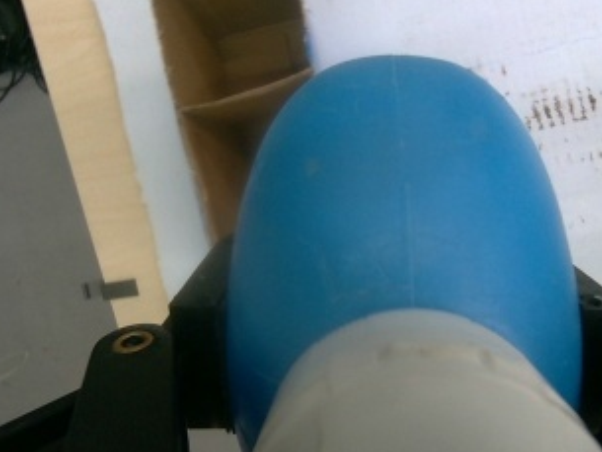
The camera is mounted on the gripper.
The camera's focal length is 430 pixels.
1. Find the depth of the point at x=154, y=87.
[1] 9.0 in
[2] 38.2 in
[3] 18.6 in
[3] 18.6 in
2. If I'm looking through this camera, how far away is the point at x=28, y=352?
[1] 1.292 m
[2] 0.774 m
[1] 1.292 m
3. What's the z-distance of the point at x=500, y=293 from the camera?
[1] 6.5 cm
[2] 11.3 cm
[1] 6.5 cm
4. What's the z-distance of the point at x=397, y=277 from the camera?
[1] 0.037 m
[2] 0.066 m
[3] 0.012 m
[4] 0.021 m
[2] 0.066 m
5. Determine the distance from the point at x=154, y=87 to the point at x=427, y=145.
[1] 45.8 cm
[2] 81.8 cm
[1] 45.8 cm
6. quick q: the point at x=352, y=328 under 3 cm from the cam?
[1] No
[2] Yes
[1] No
